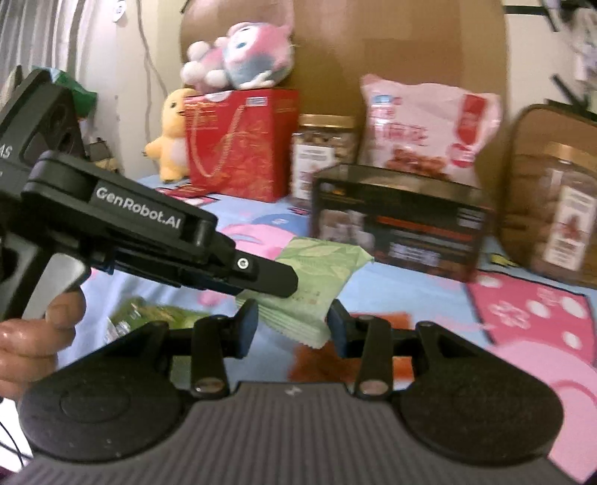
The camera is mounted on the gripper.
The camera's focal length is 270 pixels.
What's the z-distance of the point at (402, 157) from the camera?
38.0cm
For this image, determine the depth of the point at (355, 96).
44.9cm
How much more distant than the point at (485, 204) is the point at (362, 62)?
18.3cm
Check which of the point at (408, 281) and the point at (166, 237) is farther from the camera.
the point at (408, 281)
how far is the point at (166, 237) from the point at (447, 209) in real life
24.9cm
Please verify whether the lens is less than 10cm from the point at (447, 209). True or false?
false
